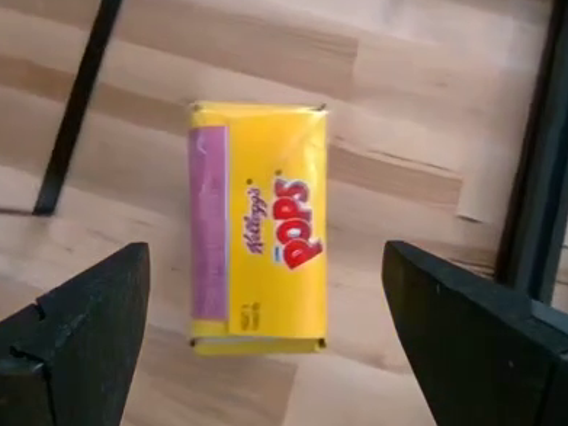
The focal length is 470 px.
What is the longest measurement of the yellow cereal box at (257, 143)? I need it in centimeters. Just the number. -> 6.7
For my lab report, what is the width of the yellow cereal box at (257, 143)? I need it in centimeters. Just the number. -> 3.6
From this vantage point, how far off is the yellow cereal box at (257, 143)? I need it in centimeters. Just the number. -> 12.8
